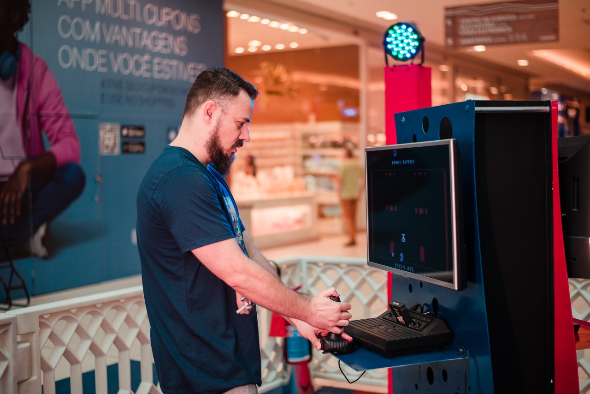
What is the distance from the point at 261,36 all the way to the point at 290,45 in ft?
3.87

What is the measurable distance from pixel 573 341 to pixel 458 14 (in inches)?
242

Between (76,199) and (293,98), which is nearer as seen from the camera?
(76,199)

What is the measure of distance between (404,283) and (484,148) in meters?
0.64

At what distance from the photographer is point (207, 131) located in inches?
69.0

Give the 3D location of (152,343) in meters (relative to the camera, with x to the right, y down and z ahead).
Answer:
(-0.44, 0.46, 1.76)

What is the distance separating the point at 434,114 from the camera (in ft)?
6.23

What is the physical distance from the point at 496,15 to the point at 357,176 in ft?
13.4

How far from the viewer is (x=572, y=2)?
8.15 metres

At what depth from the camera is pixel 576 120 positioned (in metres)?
19.3

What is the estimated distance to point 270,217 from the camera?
10.5 m

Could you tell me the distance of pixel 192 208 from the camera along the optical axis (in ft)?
5.18

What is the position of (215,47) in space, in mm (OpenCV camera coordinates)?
(-1060, -2006, 7551)

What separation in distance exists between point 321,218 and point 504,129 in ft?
34.3

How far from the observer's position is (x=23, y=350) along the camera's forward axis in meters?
2.48

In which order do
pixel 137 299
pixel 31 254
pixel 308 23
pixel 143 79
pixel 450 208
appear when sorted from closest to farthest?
pixel 450 208 → pixel 137 299 → pixel 31 254 → pixel 143 79 → pixel 308 23

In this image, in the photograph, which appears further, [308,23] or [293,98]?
[293,98]

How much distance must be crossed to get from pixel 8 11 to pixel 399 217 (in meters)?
5.01

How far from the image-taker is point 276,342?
3.81 metres

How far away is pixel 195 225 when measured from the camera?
1575 millimetres

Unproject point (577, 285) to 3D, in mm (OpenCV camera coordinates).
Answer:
(1784, 557, 3551)

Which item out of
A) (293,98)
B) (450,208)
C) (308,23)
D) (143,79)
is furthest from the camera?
(293,98)

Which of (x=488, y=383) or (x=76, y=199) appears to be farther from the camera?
(x=76, y=199)
